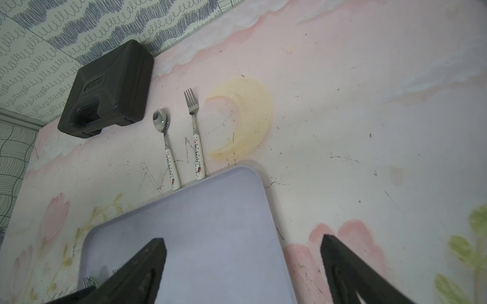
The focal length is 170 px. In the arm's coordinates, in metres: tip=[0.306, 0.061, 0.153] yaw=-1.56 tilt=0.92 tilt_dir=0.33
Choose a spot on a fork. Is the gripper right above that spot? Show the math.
Fork: pixel (191, 101)
Going straight down, the gripper lands at: (284, 235)
Gap right in the image ≈ -0.168 m
Gap up in the image ≈ 0.233 m
Image right, in the arm's axes = (cos(yaw), sin(yaw)) = (cos(-1.56), sin(-1.56)) = (0.011, -1.000)
Image up, in the arm's axes = (-sin(yaw), cos(yaw)) = (1.000, 0.011)
Move = gap right · image right + gap up · image up = -0.168 · (0.011, -1.000) + 0.233 · (1.000, 0.011) = (0.231, 0.171) m
Goal = tip + move = (0.306, 0.061) + (0.231, 0.171) = (0.537, 0.232) m
Distance to move = √(0.231² + 0.171²) = 0.287 m
Lined up (within 0.02 m)? 0.287 ≥ 0.02, so no
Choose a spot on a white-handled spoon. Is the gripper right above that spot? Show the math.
White-handled spoon: pixel (159, 117)
Going straight down, the gripper lands at: (284, 235)
Gap right in the image ≈ -0.238 m
Gap up in the image ≈ 0.206 m
Image right, in the arm's axes = (cos(yaw), sin(yaw)) = (cos(-1.56), sin(-1.56)) = (0.011, -1.000)
Image up, in the arm's axes = (-sin(yaw), cos(yaw)) = (1.000, 0.011)
Move = gap right · image right + gap up · image up = -0.238 · (0.011, -1.000) + 0.206 · (1.000, 0.011) = (0.203, 0.240) m
Goal = tip + move = (0.306, 0.061) + (0.203, 0.240) = (0.509, 0.301) m
Distance to move = √(0.203² + 0.240²) = 0.314 m
Lined up (within 0.02 m)? 0.314 ≥ 0.02, so no
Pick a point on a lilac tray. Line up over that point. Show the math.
Lilac tray: pixel (213, 223)
Going straight down, the gripper lands at: (284, 235)
Gap right in the image ≈ -0.102 m
Gap up in the image ≈ 0.013 m
Image right, in the arm's axes = (cos(yaw), sin(yaw)) = (cos(-1.56), sin(-1.56)) = (0.011, -1.000)
Image up, in the arm's axes = (-sin(yaw), cos(yaw)) = (1.000, 0.011)
Move = gap right · image right + gap up · image up = -0.102 · (0.011, -1.000) + 0.013 · (1.000, 0.011) = (0.012, 0.102) m
Goal = tip + move = (0.306, 0.061) + (0.012, 0.102) = (0.318, 0.163) m
Distance to move = √(0.012² + 0.102²) = 0.103 m
Lined up to begin with (within 0.02 m)? 0.103 ≥ 0.02, so no
